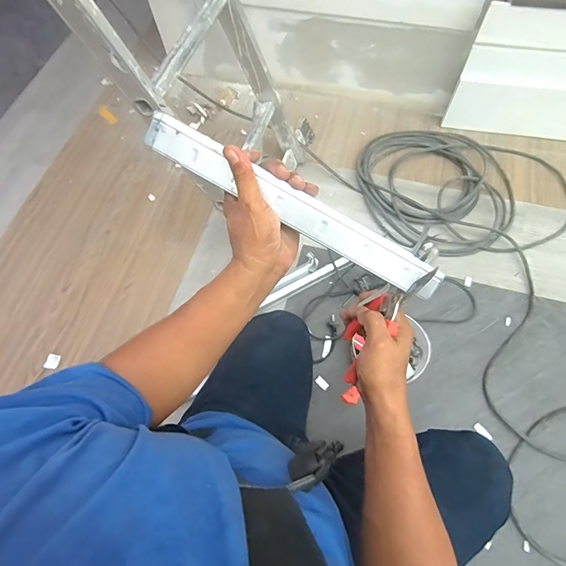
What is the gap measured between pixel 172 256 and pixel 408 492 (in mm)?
891

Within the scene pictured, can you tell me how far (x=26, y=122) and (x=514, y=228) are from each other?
1.642 meters

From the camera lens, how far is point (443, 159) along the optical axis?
115.7 centimetres

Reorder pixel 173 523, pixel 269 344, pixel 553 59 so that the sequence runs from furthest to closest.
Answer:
pixel 553 59 > pixel 269 344 > pixel 173 523

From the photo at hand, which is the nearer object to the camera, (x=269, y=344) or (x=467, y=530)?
(x=467, y=530)

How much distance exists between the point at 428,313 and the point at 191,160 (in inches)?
32.28

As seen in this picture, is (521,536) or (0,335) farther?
(0,335)

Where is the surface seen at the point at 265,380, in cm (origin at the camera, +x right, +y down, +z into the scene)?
(-3.1, 18.4, 71.4)

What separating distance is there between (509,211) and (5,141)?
5.407ft

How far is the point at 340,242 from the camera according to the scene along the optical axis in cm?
39.4

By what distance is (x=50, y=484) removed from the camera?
0.229 meters

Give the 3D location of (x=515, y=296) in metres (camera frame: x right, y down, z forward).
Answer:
(0.614, 0.034, 0.965)

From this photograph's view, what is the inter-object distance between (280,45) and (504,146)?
79.4cm

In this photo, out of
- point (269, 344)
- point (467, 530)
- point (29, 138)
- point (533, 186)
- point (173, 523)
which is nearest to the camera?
point (173, 523)

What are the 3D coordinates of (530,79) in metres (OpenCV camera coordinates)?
(0.707, -0.584, 1.022)

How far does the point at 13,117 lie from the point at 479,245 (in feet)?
5.260

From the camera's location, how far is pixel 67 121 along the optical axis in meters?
1.317

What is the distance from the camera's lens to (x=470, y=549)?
0.588 meters

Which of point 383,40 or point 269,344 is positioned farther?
point 383,40

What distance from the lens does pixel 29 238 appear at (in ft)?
3.670

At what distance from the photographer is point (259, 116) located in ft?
3.163

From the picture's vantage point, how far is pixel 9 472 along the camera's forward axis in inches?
8.88

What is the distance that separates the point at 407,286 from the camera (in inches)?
15.70
